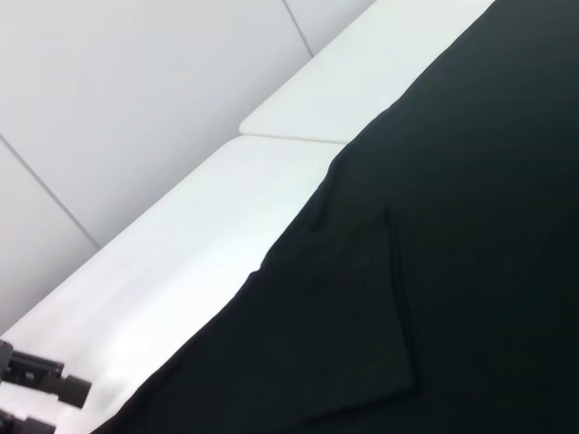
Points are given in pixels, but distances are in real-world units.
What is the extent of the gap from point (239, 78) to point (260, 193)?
277mm

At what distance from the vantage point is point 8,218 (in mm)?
715

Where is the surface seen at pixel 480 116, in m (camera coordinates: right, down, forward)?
(0.163, -0.086, 0.519)

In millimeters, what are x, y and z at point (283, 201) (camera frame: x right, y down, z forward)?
(-6, -14, 582)

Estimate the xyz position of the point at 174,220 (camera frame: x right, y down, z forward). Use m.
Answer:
(-0.126, 0.003, 0.676)

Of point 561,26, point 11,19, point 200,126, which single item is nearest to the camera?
point 561,26

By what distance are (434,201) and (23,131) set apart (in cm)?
48.4

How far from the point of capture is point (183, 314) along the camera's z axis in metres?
0.517

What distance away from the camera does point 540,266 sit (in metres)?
0.359

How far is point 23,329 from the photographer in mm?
650

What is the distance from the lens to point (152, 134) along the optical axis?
0.786 meters

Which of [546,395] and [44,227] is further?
[44,227]

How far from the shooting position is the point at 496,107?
51.9 centimetres

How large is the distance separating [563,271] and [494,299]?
41 millimetres

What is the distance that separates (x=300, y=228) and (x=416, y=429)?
9.05 inches

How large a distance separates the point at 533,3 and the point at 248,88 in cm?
37.9

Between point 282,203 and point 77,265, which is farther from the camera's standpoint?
point 77,265

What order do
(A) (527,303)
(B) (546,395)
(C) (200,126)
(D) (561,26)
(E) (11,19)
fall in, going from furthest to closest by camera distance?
(C) (200,126) → (E) (11,19) → (D) (561,26) → (A) (527,303) → (B) (546,395)

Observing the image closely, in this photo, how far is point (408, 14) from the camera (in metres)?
0.804

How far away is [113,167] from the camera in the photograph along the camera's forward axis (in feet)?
2.521

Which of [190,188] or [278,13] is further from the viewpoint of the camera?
[278,13]

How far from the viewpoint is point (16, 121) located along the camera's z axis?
69.5 centimetres

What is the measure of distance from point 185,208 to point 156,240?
0.050m
